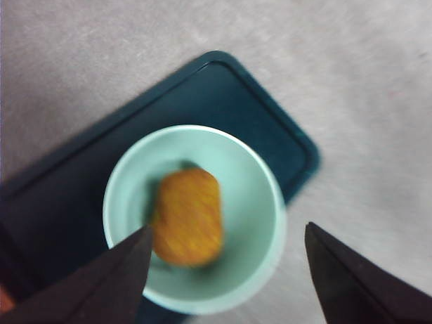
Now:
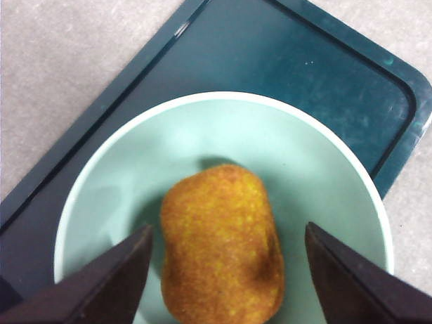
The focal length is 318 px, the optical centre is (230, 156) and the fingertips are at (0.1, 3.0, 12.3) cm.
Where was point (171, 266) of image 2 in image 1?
[160, 217]
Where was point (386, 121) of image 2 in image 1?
[292, 167]
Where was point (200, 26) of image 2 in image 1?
[194, 82]
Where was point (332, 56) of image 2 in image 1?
[269, 122]
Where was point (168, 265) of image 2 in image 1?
[161, 215]
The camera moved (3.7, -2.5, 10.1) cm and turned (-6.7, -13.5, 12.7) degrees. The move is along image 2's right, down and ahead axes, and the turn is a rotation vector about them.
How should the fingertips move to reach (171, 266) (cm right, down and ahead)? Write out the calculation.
Same point in image 1: (160, 217)
Lens distortion: small
Without the rotation = (160, 217) rotated by (6.7, 13.5, -12.7) degrees = (246, 184)
Disparity in y = 184 − 266 = -82 px
Pixels from centre = 184 − 156 = 28 px
Depth = (focal length × move down − pixels from centre × move ahead) / disparity = (318 × (-2.5) − 28 × 10.1) / (-82) = (-795 − 282.8) / (-82) = -1077.8 / (-82) = 13.1 cm
Right of the camera = (x − centre x) × depth / focal length = (171 − 230) × 13.1 / 318 = -2.4 cm
Down from the camera = (y − centre y) × depth / focal length = (266 − 156) × 13.1 / 318 = 4.5 cm
From the fingertips = (right, down, depth) − fingertips = (-2.4, 4.5, 13.1) − (0.1, 3.0, 12.3) = (-2.5, 1.5, 0.8) cm
Between the fingers? maybe
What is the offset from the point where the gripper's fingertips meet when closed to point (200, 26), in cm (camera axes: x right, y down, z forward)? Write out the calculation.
Same point in image 1: (194, 82)
Lens distortion: small
Without the rotation = (194, 82) rotated by (6.7, 13.5, -12.7) degrees = (249, 44)
Disparity in x = 249 − 200 = 49 px
Pixels from centre = 249 − 230 = 19 px
Depth = (focal length × move right − pixels from centre × move ahead) / disparity = (318 × 3.7 − 19 × 10.1) / 49 = (1176.6 − 191.9) / 49 = 984.7 / 49 = 20.1 cm
Right of the camera = (x − centre x) × depth / focal length = (200 − 230) × 20.1 / 318 = -1.9 cm
Down from the camera = (y − centre y) × depth / focal length = (26 − 156) × 20.1 / 318 = -8.2 cm
From the fingertips = (right, down, depth) − fingertips = (-1.9, -8.2, 20.1) − (0.1, 3.0, 12.3) = (-2.0, -11.2, 7.8) cm
Between the fingers? no
